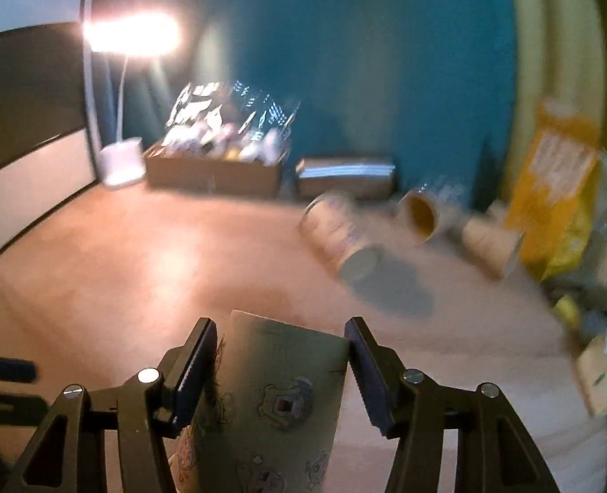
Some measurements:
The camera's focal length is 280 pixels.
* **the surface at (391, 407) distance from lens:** 7 centimetres.
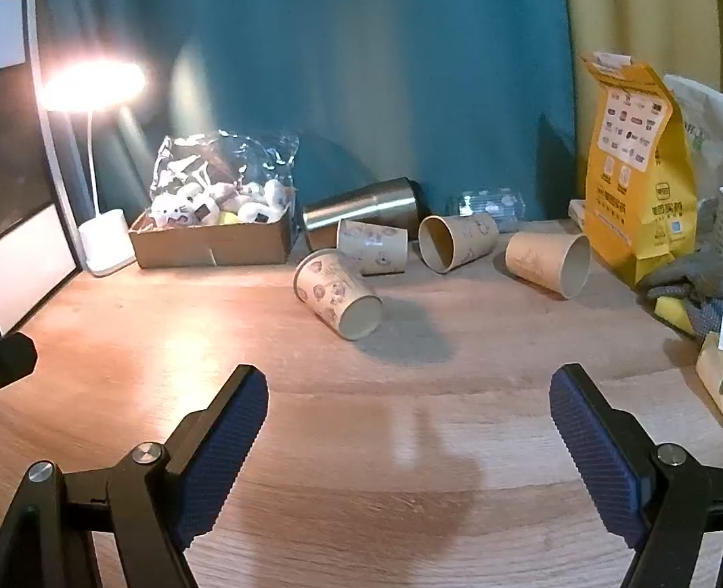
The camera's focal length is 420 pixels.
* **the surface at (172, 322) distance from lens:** 47 centimetres.
